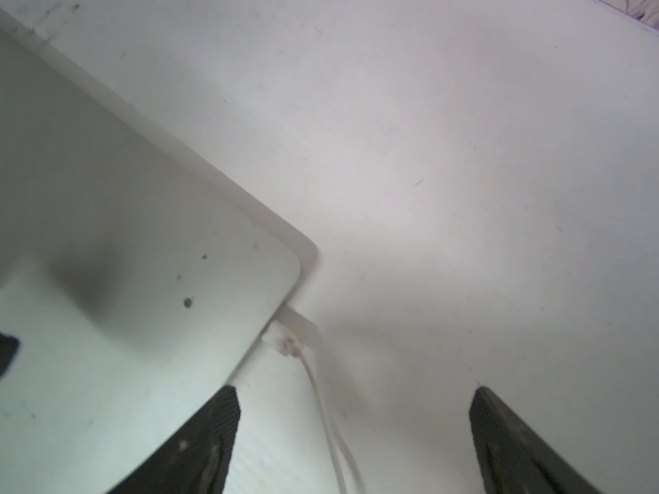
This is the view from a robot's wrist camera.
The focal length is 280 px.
Q: Distance from camera: which is greater, pixel 412,183 or pixel 217,360?
A: pixel 412,183
Q: Estimate the distance between the camera and pixel 598,325. Give it in inches.
A: 5.2
Q: how far is it pixel 217,360 to pixel 412,183
Give it in inches.
A: 5.0
